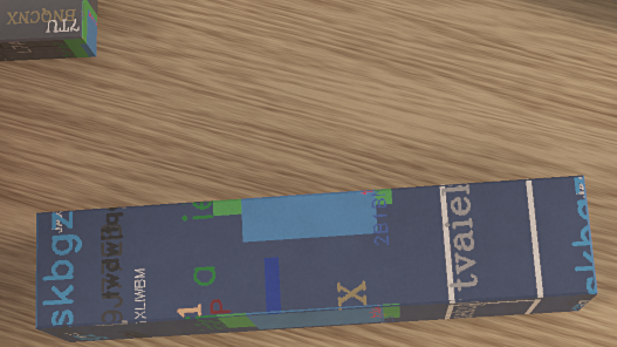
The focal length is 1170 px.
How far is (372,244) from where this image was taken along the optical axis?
0.383 metres

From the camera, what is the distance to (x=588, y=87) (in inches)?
17.13

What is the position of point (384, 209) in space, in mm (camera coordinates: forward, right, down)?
(385, 25, 12)

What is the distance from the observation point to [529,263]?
0.377 meters

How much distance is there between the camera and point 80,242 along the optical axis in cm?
39.0

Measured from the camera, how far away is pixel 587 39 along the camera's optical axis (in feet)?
1.442

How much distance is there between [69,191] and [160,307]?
3.16 inches

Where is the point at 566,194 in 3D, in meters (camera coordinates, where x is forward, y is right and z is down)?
(0.382, 0.084, 0.007)

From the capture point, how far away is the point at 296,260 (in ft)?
1.257

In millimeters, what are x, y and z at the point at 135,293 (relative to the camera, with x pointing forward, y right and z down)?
(385, -57, 40)

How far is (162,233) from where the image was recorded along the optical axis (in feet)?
1.276

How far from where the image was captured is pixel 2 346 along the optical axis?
42.8cm

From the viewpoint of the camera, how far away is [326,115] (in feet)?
1.444
